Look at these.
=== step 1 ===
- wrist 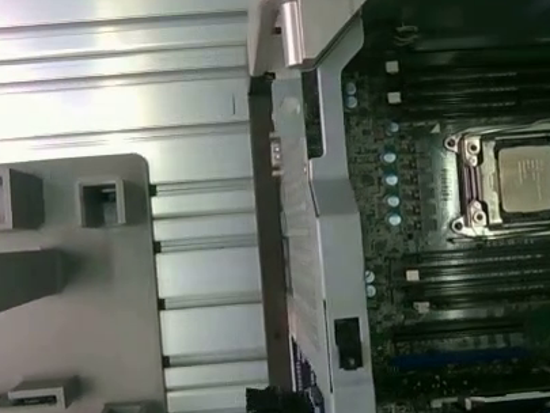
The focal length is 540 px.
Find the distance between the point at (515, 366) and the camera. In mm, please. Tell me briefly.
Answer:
333 mm or so.
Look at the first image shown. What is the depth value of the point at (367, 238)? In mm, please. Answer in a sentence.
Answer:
The point at (367, 238) sits about 363 mm away.
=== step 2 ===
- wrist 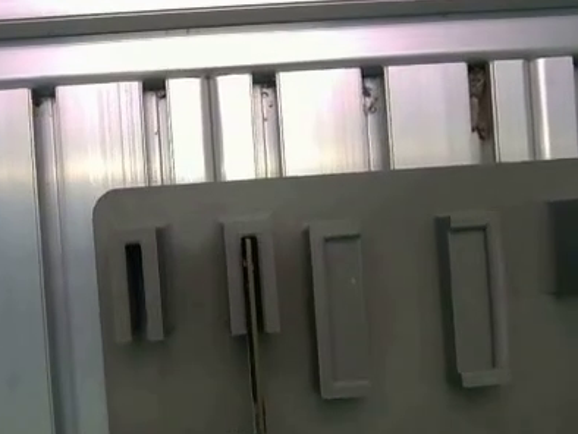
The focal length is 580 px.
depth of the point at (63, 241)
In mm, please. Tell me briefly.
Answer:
Somewhere near 202 mm.
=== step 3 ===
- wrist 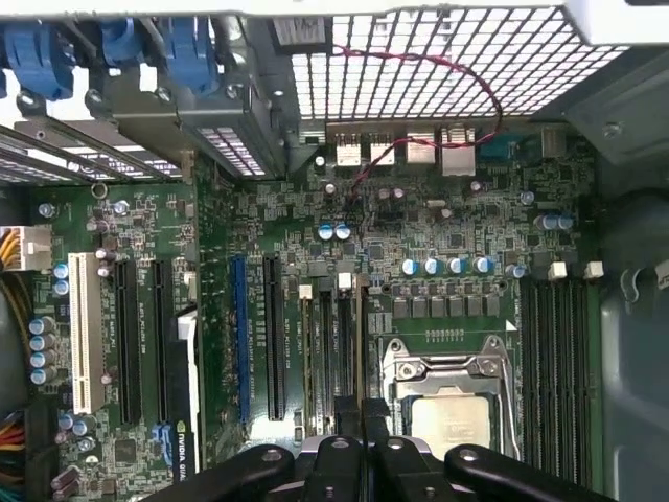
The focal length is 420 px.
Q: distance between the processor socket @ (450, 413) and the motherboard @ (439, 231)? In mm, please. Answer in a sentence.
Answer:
It's about 101 mm.
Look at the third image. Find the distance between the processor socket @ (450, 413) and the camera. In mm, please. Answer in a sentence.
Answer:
The camera is 228 mm from the processor socket @ (450, 413).
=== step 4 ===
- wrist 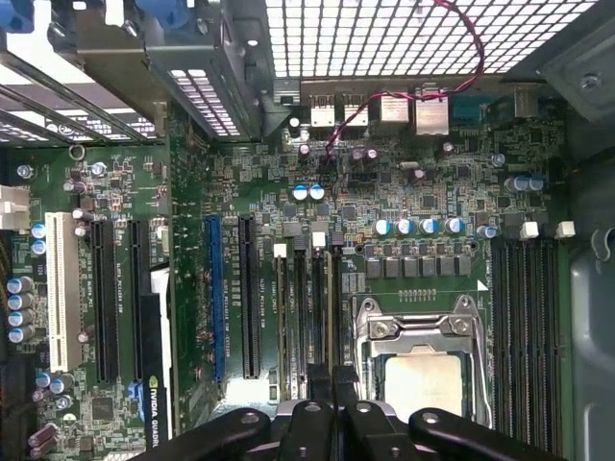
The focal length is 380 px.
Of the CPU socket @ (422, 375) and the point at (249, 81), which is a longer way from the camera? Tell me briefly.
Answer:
Looks like the CPU socket @ (422, 375).
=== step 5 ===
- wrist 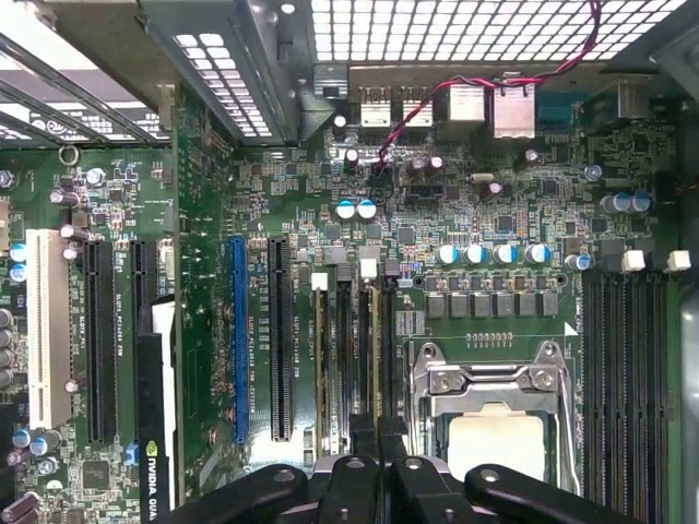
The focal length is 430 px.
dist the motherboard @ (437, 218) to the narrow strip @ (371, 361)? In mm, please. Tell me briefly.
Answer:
About 72 mm apart.
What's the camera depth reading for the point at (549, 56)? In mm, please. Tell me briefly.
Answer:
About 159 mm.
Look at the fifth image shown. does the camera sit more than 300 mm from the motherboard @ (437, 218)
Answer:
nope
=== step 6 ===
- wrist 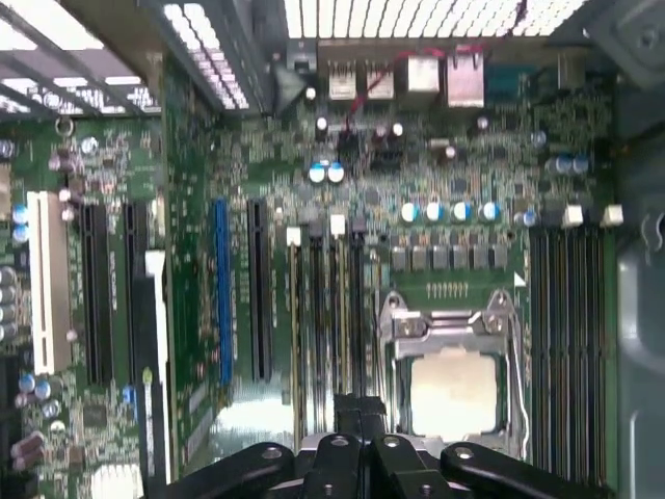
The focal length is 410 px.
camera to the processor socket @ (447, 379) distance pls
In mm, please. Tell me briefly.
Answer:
Roughly 206 mm from the viewpoint.
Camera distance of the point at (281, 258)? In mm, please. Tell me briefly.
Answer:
About 209 mm from the camera.
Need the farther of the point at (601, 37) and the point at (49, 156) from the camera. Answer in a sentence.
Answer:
The farther one is the point at (49, 156).
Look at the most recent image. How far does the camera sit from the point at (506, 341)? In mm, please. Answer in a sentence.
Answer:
It's about 208 mm away.
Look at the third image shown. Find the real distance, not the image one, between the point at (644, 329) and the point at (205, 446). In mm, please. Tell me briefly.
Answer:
Best guess: 219 mm.
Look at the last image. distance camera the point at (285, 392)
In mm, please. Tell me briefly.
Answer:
Approximately 210 mm.
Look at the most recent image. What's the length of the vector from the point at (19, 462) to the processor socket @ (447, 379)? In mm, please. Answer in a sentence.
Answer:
My estimate is 212 mm.
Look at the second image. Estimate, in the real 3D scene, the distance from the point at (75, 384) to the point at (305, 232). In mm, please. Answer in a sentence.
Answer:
The distance is about 99 mm.
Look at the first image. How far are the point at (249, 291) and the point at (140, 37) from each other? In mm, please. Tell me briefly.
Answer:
Approximately 194 mm.
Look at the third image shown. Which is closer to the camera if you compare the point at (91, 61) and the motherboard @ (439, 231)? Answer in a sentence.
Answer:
The nearer one is the point at (91, 61).
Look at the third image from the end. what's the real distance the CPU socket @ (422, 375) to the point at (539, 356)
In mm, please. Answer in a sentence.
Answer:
I'd say 70 mm.
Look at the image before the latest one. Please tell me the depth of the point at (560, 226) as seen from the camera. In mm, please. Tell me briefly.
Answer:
Estimated at 200 mm.
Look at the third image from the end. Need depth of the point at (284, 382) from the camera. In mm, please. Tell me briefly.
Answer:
Maybe 214 mm.
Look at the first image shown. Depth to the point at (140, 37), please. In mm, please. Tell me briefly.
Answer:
Looks like 375 mm.
